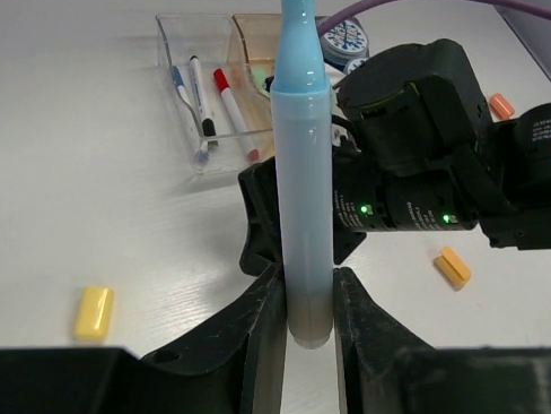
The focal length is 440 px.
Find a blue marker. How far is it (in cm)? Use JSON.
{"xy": [300, 84], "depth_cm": 10.2}
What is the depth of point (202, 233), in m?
0.417
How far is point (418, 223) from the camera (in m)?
0.288
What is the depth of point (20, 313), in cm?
33.3
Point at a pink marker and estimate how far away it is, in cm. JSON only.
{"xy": [230, 105], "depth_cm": 49.1}
